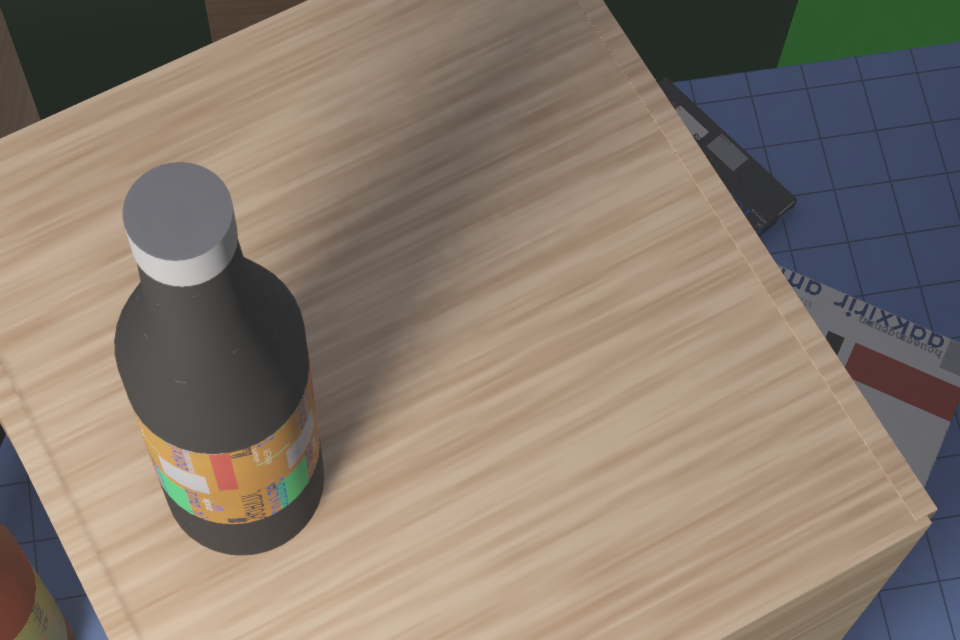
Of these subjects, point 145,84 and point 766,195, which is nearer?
point 145,84

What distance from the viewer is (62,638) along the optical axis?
4.006ft

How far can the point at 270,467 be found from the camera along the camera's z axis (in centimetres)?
68.2

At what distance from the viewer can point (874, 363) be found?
1292mm

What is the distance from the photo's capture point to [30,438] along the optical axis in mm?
775

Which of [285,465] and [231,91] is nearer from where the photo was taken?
[285,465]

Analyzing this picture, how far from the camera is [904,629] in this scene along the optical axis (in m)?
1.295

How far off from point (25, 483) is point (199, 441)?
706 mm

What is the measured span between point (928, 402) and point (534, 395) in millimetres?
559

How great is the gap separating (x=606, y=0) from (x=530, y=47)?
3.730ft

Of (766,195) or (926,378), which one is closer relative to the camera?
(926,378)

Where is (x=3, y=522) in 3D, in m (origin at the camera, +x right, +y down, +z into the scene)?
(-0.304, 0.129, 1.306)

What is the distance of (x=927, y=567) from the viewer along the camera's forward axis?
1.311 meters

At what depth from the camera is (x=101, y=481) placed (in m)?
0.770

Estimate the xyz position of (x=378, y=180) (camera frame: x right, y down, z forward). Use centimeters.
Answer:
(-4.1, -5.6, 82.2)

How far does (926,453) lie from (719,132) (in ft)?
0.918

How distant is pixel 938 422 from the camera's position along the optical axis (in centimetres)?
127.8
